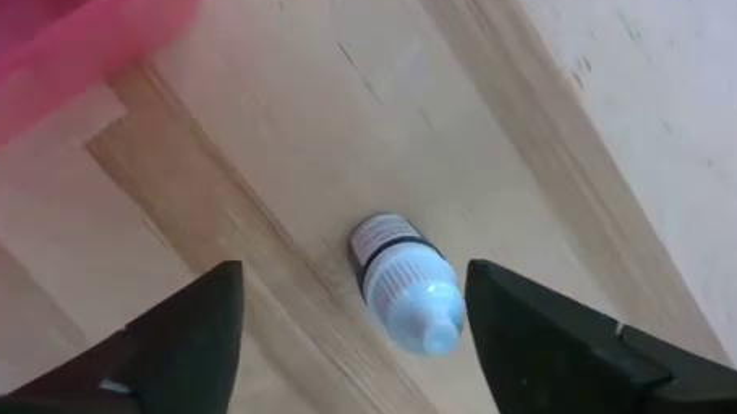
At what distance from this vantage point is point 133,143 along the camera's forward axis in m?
0.118

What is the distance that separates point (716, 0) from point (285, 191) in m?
0.115

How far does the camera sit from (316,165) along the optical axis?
0.127 meters

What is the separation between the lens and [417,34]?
12.6 cm

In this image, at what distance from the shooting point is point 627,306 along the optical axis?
151 millimetres

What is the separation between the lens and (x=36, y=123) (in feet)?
0.370

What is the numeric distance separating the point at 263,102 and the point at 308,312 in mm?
54

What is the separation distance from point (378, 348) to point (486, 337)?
0.153 ft

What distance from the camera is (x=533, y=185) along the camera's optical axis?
0.139 meters

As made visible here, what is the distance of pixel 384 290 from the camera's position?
0.315ft

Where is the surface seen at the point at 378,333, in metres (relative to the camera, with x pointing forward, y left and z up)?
(0.138, -0.002, -0.033)

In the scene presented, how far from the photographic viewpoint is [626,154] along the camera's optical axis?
141mm

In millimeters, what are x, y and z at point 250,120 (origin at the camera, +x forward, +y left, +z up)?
(122, 28, 20)

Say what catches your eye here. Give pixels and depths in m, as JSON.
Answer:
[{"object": "small white-capped bottle", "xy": [408, 290], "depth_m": 0.092}]

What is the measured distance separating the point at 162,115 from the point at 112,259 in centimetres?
3.7

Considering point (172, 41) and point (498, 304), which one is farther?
point (172, 41)

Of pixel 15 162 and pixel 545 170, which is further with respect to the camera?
pixel 545 170

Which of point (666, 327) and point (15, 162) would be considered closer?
point (15, 162)
